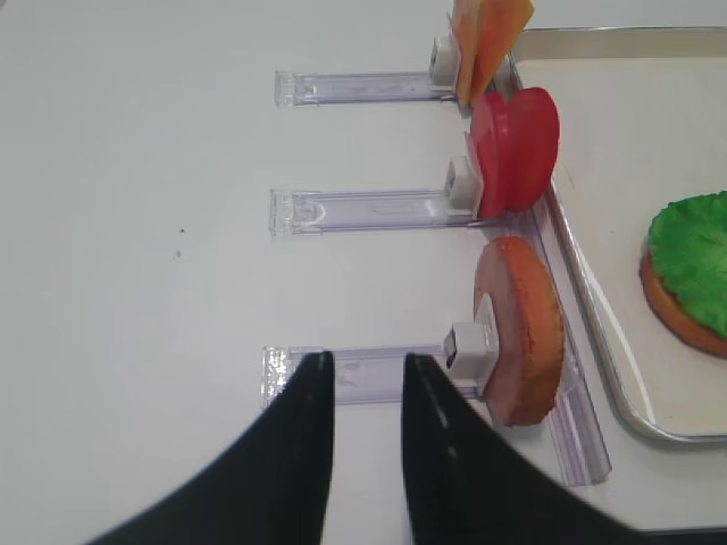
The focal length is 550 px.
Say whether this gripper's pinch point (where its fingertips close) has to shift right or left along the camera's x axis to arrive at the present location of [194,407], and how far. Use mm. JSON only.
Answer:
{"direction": "left", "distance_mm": 98}

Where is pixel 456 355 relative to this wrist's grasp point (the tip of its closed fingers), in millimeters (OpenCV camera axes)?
(48, 30, 178)

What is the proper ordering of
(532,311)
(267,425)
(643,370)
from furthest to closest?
(643,370) → (532,311) → (267,425)

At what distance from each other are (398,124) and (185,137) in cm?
17.1

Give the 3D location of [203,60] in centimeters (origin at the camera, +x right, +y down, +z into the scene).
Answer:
(-14.5, -16.9, 50.4)

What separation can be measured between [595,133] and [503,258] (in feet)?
0.782

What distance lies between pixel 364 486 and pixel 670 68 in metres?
0.441

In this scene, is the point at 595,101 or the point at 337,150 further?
the point at 595,101

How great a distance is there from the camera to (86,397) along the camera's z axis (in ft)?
1.054

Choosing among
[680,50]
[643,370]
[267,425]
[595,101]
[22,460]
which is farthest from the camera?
[680,50]

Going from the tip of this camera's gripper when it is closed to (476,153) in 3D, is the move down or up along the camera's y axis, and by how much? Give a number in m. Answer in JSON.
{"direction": "up", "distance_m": 0.091}

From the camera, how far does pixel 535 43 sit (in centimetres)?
50.1

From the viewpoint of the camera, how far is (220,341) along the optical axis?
0.343m

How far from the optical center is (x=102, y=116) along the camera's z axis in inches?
18.05

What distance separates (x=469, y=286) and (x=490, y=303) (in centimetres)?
7.8

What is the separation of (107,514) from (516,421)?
0.695 feet

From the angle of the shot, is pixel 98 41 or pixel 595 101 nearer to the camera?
pixel 595 101

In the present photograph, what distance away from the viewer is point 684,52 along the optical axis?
50.5 centimetres

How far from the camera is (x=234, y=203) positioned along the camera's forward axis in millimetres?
407

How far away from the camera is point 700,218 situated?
0.375 metres

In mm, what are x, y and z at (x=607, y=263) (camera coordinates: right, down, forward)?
(165, 11, 380)

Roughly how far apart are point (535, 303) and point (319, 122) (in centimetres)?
27.1

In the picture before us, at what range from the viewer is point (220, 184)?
41.7cm

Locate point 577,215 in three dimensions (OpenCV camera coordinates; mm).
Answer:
(154, -24, 405)

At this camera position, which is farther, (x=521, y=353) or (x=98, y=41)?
(x=98, y=41)

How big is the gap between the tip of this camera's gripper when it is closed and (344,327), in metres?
0.231

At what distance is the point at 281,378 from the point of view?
0.329m
